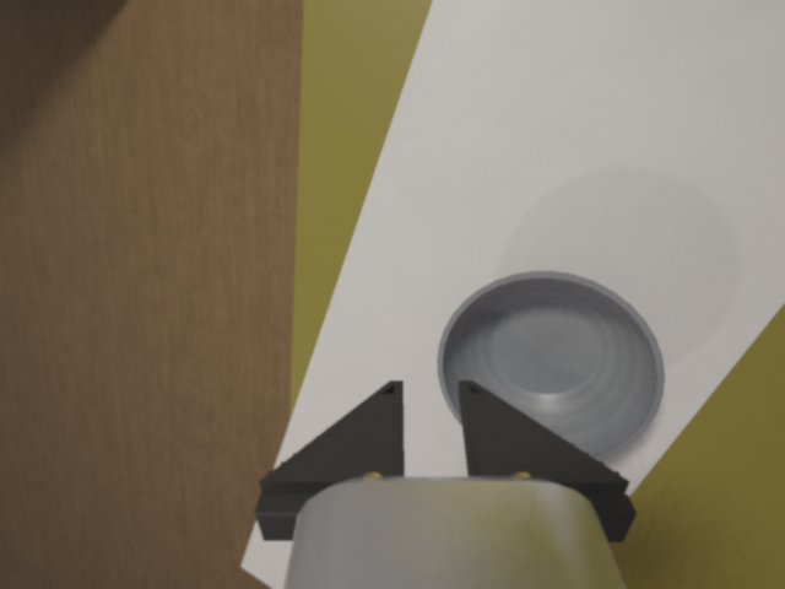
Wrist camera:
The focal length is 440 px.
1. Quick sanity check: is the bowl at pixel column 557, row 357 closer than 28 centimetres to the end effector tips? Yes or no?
yes
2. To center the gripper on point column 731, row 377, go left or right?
right
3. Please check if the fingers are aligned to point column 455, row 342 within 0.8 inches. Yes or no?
no
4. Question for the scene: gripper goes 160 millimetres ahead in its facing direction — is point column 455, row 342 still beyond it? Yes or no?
no
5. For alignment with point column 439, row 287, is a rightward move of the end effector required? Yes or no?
yes
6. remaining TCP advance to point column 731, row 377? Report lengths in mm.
55
